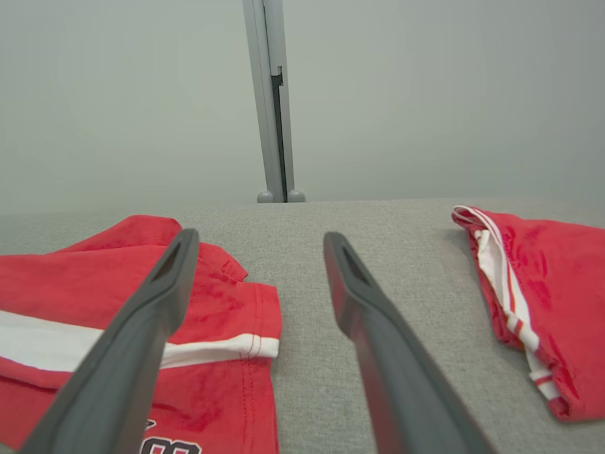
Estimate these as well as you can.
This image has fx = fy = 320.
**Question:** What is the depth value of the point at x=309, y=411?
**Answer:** 189 mm

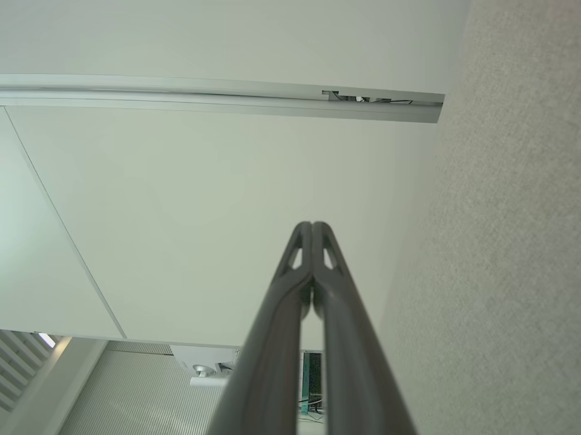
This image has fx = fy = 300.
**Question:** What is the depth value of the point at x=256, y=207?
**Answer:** 812 mm

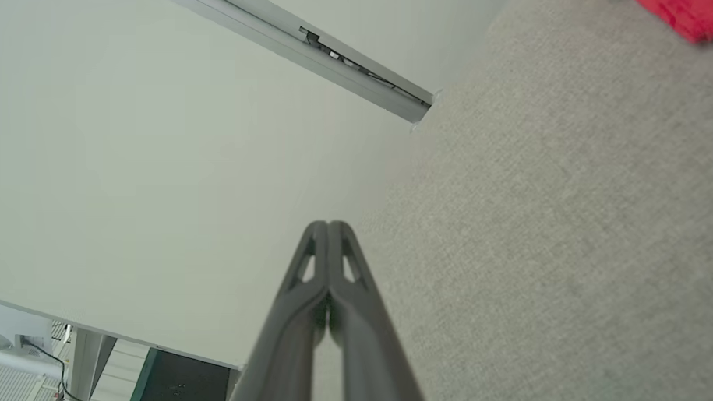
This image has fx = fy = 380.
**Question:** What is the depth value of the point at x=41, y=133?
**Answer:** 695 mm

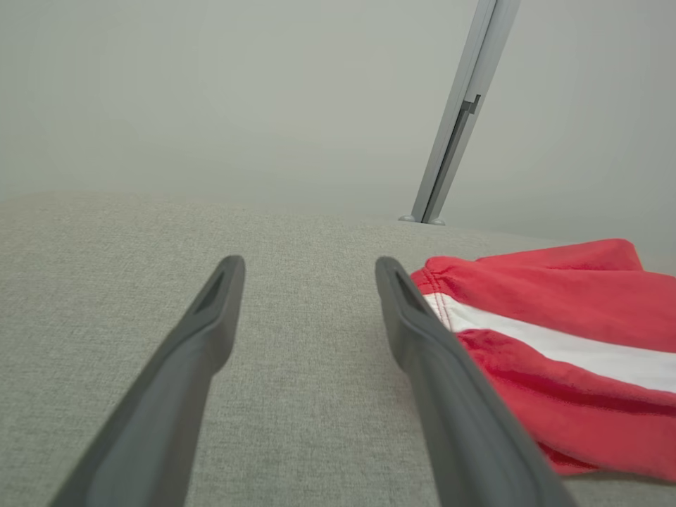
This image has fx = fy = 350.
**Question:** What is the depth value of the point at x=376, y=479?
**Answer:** 180 mm

